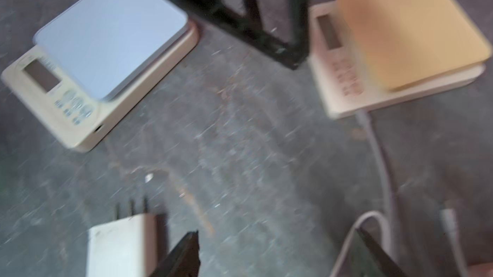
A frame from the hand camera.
In normalised coordinates running from -1 at the left edge to +1 at the right edge, is the loose white charger near x=118, y=268's horizontal coordinate positive or negative?
1) positive
2) negative
2

If the robot shifts sideways to the camera's right, does it go toward or away from the blue scale near x=110, y=33?
1) away from
2) toward
1

Which side edge of the frame is the blue scale near x=110, y=33 closest to: left or right?
1) right
2) left
2

To move the loose white charger near x=118, y=268 off the picture by the shortest route, should it be slid right or left?
1) left
2) right
1

